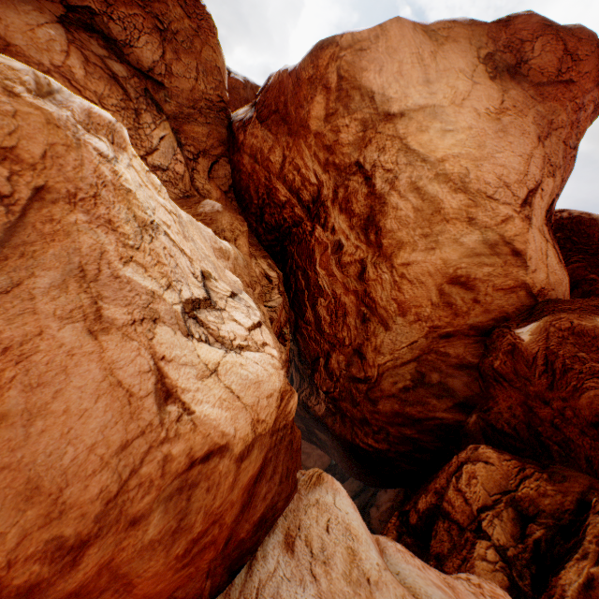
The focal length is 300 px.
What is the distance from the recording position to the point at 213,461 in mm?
5277

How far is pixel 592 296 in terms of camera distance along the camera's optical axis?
2238 cm

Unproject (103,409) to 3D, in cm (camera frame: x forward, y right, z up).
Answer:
(413, -271, -152)

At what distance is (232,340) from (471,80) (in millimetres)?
14955

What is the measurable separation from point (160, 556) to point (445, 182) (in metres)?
14.1

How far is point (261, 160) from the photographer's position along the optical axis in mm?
18000

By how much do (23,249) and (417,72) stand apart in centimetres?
1517

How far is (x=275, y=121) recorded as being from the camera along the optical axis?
55.0 feet

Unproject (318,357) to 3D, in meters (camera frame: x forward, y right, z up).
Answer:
(18.17, 1.16, -3.55)

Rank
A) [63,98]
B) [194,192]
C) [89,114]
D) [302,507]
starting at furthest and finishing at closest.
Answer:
1. [194,192]
2. [302,507]
3. [89,114]
4. [63,98]

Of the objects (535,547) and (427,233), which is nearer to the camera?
(535,547)

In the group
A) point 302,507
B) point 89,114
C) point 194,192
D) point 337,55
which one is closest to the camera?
point 89,114

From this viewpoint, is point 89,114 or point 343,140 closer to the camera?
point 89,114

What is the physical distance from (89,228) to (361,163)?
1229 centimetres

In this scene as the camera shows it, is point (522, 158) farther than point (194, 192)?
No

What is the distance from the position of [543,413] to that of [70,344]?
1516 cm

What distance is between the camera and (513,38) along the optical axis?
14375 mm

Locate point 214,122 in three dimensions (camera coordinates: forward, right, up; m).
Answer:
(19.91, -5.63, 11.79)

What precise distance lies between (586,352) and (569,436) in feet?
10.4

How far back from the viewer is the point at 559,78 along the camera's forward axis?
1475cm

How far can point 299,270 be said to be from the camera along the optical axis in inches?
721

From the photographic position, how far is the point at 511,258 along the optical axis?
13164 millimetres

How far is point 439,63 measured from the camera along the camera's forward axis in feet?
41.5
